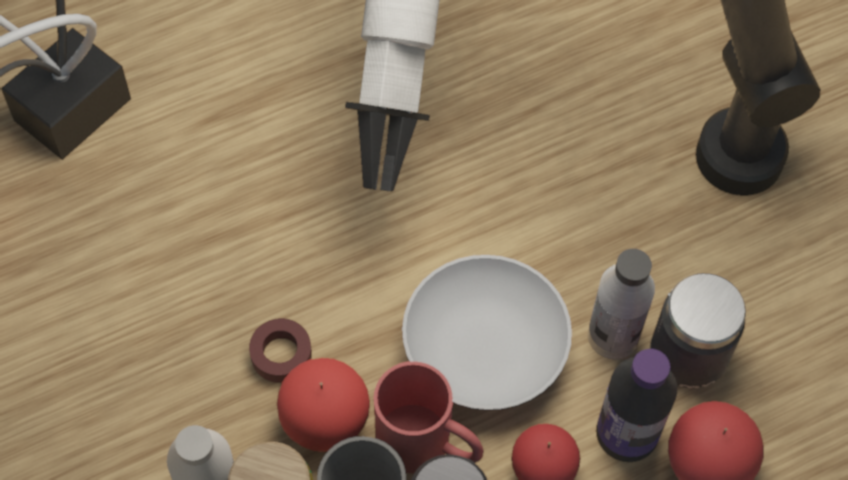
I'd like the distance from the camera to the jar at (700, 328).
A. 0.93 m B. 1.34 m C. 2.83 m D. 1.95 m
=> B. 1.34 m
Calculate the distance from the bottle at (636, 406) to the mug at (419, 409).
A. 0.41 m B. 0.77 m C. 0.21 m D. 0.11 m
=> C. 0.21 m
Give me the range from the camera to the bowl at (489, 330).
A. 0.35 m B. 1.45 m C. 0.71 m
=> B. 1.45 m
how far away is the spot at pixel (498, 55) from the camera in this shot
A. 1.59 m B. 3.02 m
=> A. 1.59 m
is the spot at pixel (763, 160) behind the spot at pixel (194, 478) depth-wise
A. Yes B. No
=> A. Yes
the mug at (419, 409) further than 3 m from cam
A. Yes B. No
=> B. No
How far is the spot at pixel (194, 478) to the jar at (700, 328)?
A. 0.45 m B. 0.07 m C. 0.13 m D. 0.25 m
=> A. 0.45 m
